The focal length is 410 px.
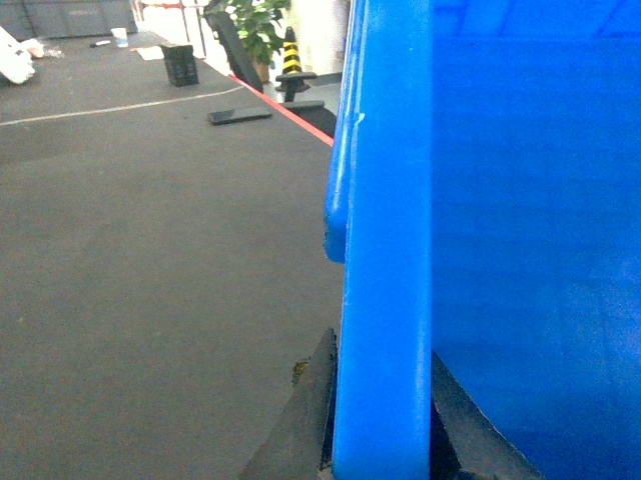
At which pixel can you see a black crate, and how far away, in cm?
[180, 65], 140.5 cm

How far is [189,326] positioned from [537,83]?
1.392 ft

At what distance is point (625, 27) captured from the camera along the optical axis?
0.265 m

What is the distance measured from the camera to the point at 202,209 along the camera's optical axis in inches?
29.20

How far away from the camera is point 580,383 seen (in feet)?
0.690

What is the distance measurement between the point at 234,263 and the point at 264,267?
1.79 inches

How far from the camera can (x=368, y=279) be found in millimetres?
71

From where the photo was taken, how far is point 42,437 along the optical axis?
0.368 meters

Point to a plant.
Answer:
[255,25]

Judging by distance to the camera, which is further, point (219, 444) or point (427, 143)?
point (219, 444)

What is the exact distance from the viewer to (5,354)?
45.3 cm

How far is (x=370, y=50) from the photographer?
0.087 metres

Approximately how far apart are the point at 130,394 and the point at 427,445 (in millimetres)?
414

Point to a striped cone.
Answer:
[290,52]

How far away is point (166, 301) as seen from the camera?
0.523 meters

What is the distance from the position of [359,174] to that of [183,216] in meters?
0.700

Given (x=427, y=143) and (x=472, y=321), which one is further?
(x=472, y=321)

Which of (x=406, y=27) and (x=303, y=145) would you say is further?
(x=303, y=145)

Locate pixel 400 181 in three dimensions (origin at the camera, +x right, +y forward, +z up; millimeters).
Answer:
(13, 75, 13)

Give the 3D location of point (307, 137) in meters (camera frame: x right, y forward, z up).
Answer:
(-0.060, 1.009, 0.280)
